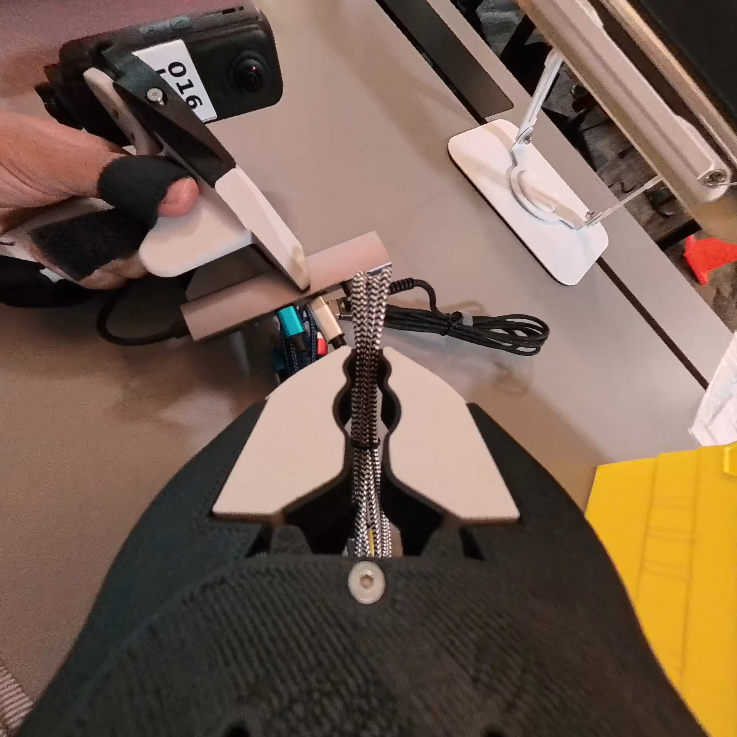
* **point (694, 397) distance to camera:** 38.3cm
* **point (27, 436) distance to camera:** 15.1cm
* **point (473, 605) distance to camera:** 4.8cm
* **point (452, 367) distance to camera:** 26.2cm
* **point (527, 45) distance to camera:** 154.2cm
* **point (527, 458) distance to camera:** 7.8cm
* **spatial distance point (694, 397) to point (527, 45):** 204.9cm
